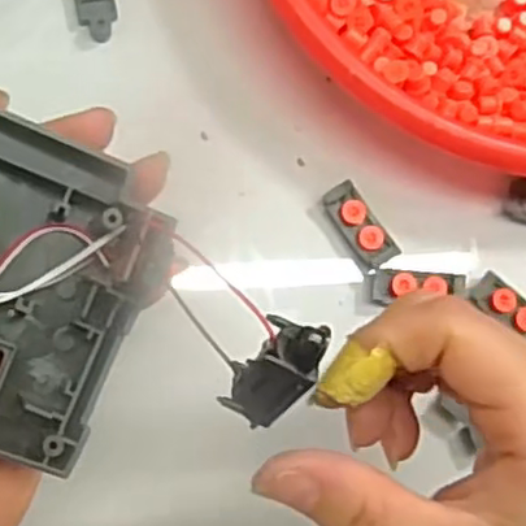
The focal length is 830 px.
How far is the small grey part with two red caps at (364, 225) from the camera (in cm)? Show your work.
Edges: (332, 188), (385, 265)
True size ~ 3.6 cm
Apparent size = sqrt((385 - 332)**2 + (265 - 188)**2) = 93 px
Depth = focal length * true size / apparent size = 830 * 3.6 / 93 = 32.1 cm
